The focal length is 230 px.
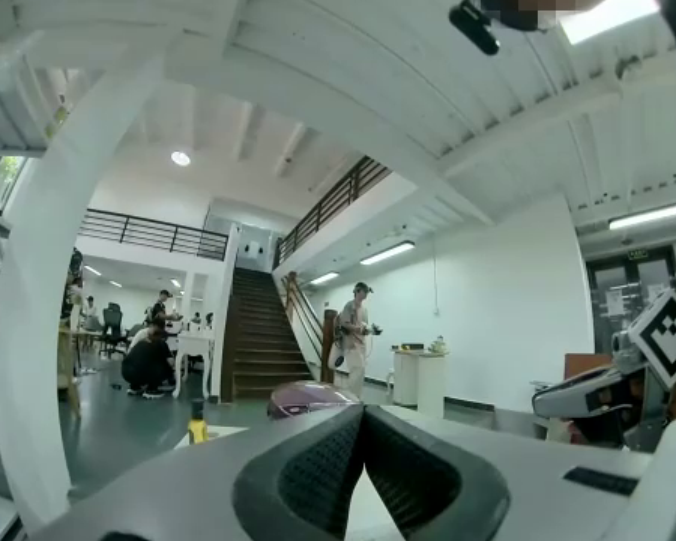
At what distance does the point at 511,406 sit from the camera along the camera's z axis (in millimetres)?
1852

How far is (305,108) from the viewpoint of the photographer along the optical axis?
1442 millimetres

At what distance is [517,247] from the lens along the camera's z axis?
224.8cm

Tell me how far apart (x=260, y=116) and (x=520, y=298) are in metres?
6.753

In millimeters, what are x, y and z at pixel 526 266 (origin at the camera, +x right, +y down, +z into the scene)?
(2155, -97, 2118)

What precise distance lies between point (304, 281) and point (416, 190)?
4047 millimetres

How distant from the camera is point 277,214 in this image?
7490mm

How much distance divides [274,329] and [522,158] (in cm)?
444.3

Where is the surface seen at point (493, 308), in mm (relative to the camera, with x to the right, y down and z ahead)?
(1894, 434, 2367)

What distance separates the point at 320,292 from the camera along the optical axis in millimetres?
6338

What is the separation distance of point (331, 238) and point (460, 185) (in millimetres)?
2086

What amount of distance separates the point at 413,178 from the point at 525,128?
3.405 feet

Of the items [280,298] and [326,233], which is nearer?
[326,233]

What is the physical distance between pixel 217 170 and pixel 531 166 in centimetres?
768.8

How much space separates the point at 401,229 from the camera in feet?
11.231

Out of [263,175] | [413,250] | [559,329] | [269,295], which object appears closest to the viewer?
[559,329]

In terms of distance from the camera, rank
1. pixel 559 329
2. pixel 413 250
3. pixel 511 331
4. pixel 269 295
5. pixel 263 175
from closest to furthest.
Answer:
pixel 559 329, pixel 511 331, pixel 413 250, pixel 269 295, pixel 263 175

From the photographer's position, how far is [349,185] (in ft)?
12.649

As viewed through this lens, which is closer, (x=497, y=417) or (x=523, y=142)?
(x=523, y=142)

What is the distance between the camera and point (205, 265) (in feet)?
19.142

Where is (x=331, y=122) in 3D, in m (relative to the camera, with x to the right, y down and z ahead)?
(-0.064, -1.094, 1.548)

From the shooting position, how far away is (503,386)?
1.999 meters

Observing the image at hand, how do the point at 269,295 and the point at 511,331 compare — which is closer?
the point at 511,331
